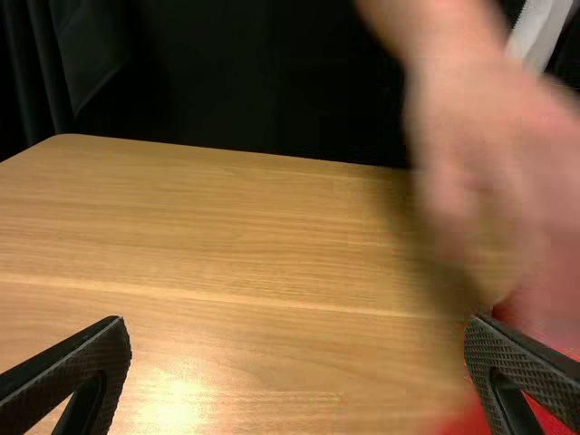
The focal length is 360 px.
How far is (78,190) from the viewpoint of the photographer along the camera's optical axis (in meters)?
0.436

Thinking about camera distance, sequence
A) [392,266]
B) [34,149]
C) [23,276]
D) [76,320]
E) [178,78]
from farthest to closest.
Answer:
1. [178,78]
2. [34,149]
3. [392,266]
4. [23,276]
5. [76,320]

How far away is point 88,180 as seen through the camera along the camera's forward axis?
1.513 feet

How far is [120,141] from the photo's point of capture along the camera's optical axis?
1.913 feet

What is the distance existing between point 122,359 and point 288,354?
205 mm

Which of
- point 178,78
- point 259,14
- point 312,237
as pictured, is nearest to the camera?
point 312,237

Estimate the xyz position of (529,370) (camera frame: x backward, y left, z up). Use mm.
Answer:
(-63, -42, -28)

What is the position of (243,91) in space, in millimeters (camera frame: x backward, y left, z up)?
(-642, 90, 227)

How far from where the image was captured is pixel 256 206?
453 millimetres

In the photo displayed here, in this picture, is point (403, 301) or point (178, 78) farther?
point (178, 78)

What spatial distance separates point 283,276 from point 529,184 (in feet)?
0.721

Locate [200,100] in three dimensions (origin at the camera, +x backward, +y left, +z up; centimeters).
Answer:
(-65.8, 17.2, 21.6)

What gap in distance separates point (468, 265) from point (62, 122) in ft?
2.365

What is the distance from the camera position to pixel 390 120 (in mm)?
631

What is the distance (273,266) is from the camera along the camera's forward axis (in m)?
0.353

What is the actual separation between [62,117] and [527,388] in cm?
79.1

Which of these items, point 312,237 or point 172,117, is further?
point 172,117

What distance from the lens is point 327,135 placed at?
2.164 ft

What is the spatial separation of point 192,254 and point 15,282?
0.148 m

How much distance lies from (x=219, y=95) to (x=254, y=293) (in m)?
0.452

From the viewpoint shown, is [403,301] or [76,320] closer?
[76,320]

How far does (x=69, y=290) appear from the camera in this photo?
0.976ft

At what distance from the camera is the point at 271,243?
388 millimetres
